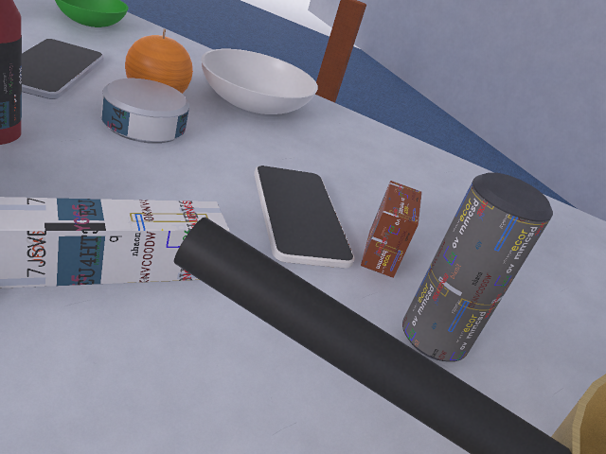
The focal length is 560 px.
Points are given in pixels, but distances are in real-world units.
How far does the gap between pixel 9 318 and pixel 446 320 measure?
0.28 metres

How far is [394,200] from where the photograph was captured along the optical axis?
1.543 ft

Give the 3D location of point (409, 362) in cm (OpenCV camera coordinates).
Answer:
(4.0, 5.1, 20.9)

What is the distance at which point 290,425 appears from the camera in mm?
327

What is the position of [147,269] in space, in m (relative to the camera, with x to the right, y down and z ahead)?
(-0.107, 0.029, 0.385)

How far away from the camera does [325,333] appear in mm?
208

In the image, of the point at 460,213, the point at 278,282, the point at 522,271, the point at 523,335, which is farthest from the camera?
the point at 522,271

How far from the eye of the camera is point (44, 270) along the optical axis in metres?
0.35

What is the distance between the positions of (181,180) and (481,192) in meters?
0.28

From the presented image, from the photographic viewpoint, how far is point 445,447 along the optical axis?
0.34 metres

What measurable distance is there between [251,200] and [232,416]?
240mm

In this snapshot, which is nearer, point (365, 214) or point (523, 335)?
point (523, 335)

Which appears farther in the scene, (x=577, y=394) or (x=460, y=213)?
(x=577, y=394)

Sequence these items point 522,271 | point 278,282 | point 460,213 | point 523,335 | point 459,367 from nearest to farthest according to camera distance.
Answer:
point 278,282 → point 460,213 → point 459,367 → point 523,335 → point 522,271

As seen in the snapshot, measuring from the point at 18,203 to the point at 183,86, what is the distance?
313 millimetres

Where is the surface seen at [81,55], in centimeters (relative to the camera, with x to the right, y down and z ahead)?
(-26.4, -20.5, 67.0)

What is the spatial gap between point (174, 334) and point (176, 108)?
0.27 meters

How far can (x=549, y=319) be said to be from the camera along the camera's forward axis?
1.613 ft

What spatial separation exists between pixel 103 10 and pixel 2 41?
16.80 inches

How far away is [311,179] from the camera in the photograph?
0.57 m

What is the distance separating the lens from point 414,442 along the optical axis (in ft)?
1.12

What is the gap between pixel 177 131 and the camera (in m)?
0.57

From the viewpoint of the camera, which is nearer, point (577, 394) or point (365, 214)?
point (577, 394)
